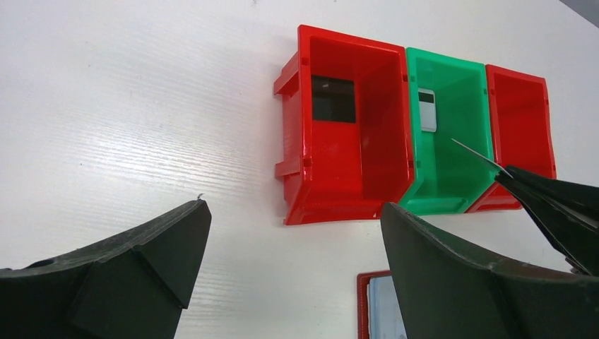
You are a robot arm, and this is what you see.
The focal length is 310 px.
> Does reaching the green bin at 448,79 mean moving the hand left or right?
It's right for the green bin at 448,79.
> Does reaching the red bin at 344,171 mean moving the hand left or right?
It's right for the red bin at 344,171.
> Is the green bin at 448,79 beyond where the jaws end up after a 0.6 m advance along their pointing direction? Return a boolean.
false
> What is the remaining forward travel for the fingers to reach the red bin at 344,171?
Around 0.150 m forward.
